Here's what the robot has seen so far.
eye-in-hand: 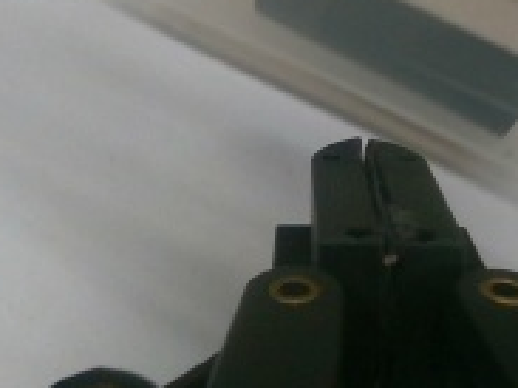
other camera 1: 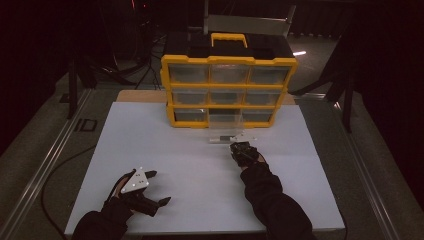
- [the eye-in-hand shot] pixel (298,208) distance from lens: 14.4 cm
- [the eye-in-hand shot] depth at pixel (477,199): 14.8 cm
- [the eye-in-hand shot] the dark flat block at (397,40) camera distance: 11.8 cm
